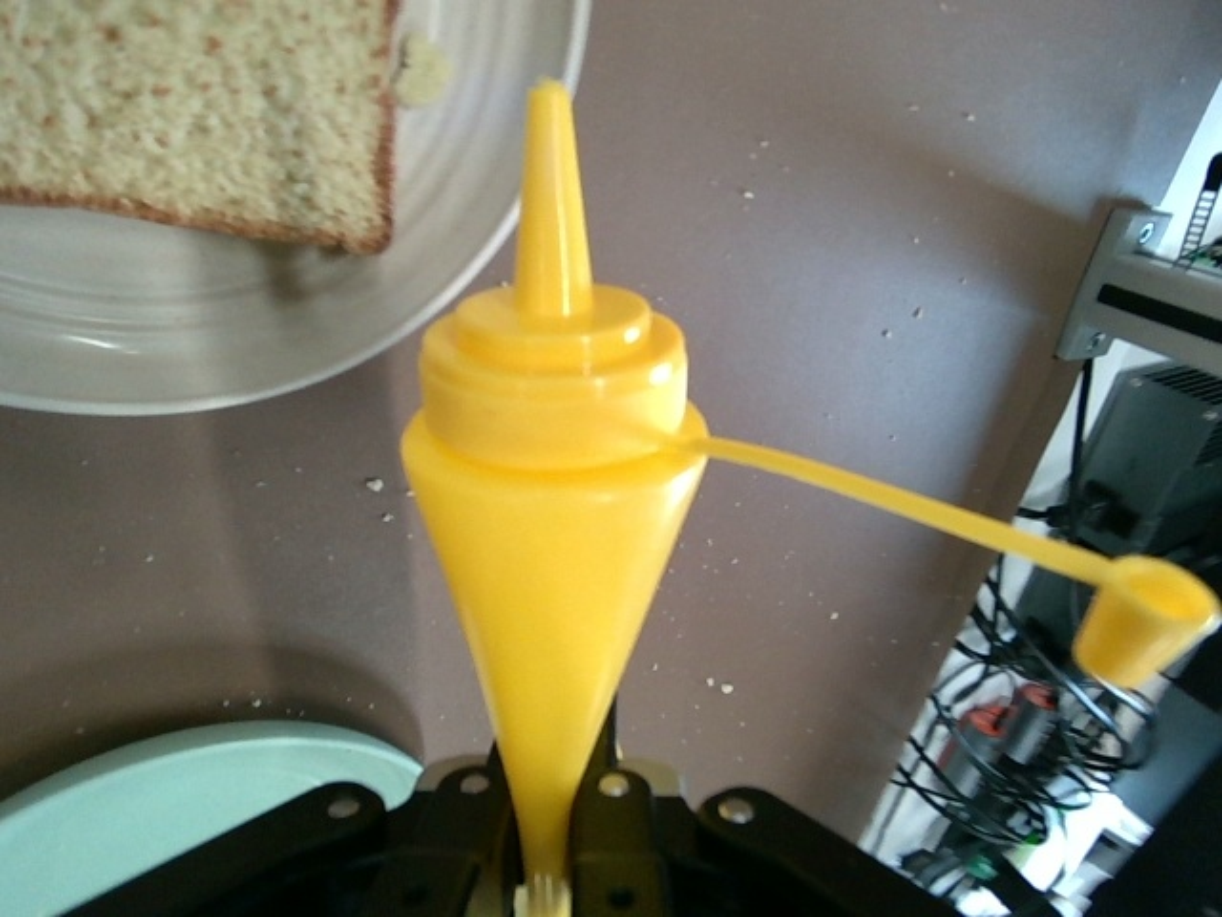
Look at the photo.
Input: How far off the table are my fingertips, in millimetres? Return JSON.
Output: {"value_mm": 119}
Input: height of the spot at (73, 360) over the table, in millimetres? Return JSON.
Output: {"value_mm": 20}
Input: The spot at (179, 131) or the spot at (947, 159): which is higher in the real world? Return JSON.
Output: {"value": "spot at (179, 131)"}
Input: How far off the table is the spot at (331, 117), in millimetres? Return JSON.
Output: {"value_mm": 22}
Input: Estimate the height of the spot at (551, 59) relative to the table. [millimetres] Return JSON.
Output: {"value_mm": 25}
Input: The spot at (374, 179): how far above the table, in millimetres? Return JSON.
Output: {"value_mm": 22}
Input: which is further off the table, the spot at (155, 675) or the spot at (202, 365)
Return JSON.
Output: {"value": "spot at (202, 365)"}
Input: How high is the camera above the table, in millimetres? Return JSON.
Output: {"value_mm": 216}
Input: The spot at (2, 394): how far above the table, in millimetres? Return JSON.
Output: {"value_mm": 27}
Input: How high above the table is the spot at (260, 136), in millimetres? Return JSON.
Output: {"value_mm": 22}
